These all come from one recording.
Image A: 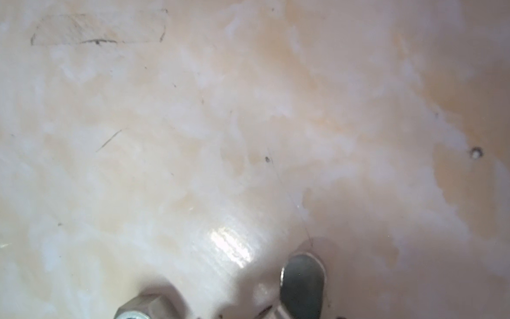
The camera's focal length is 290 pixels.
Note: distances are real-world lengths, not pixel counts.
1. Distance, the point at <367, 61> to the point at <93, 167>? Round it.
5 in
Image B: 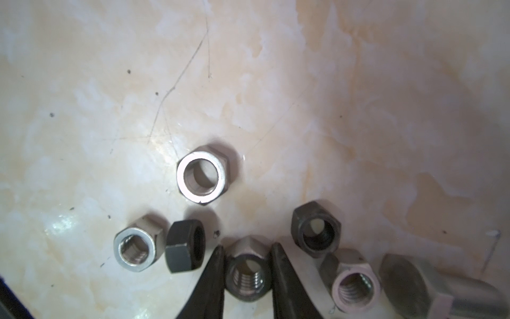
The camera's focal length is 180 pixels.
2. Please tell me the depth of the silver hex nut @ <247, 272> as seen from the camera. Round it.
4 in
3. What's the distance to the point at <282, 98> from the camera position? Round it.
4 in
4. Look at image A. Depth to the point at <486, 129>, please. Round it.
3 in
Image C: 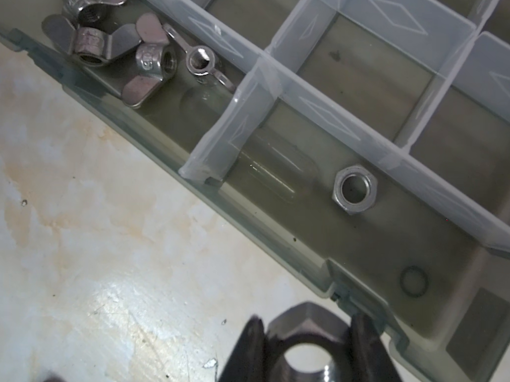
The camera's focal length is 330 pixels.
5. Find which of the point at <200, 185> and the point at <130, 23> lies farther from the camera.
The point at <130, 23>
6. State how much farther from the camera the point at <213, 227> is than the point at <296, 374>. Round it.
4 in
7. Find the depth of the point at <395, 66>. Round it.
7 in
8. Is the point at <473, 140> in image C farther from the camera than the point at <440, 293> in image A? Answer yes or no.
Yes
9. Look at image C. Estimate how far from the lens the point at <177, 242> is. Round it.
8 in
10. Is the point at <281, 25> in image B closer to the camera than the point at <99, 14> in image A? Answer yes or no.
Yes
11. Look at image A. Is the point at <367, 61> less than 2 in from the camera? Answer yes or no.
No
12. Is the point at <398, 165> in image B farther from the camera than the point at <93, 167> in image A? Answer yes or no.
No
